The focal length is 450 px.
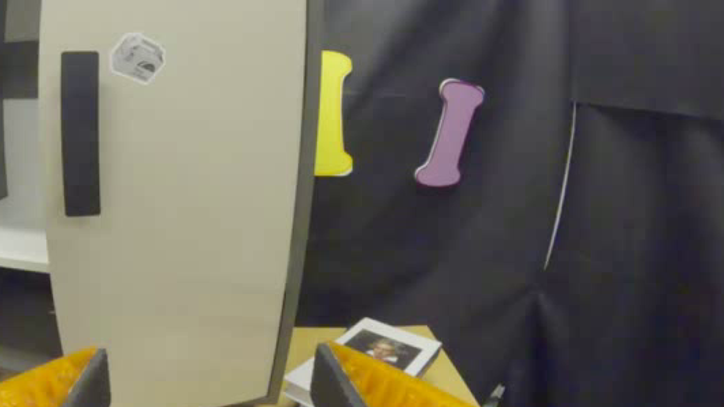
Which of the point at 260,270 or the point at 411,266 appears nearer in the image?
the point at 260,270

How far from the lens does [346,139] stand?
38.99 inches

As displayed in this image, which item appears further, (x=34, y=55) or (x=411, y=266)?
(x=411, y=266)

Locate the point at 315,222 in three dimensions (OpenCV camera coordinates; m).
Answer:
(-0.109, 0.051, 1.025)

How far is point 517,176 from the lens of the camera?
43.50 inches

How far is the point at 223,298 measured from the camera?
46.1 centimetres

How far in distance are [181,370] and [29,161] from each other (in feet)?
1.599

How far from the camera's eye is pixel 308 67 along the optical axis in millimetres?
415

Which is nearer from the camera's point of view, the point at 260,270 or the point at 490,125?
the point at 260,270

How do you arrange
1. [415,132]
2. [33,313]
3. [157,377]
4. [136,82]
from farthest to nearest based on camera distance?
[415,132]
[33,313]
[157,377]
[136,82]

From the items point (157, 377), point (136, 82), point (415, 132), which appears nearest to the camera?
point (136, 82)

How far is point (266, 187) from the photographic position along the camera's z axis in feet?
1.436

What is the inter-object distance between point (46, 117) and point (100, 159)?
70mm

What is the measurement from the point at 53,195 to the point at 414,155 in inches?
32.75

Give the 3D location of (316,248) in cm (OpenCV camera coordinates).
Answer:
(-10.7, 12.2, 104.8)

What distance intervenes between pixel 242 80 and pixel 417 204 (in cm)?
75.2

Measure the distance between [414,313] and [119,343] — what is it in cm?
90.4

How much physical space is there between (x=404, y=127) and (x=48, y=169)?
0.814m

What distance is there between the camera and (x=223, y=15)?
14.22 inches

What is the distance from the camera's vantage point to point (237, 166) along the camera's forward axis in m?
0.418

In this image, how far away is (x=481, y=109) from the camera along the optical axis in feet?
3.409

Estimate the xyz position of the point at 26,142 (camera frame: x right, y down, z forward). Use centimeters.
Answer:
(-55.4, -11.8, 56.7)

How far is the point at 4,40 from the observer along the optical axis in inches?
19.47
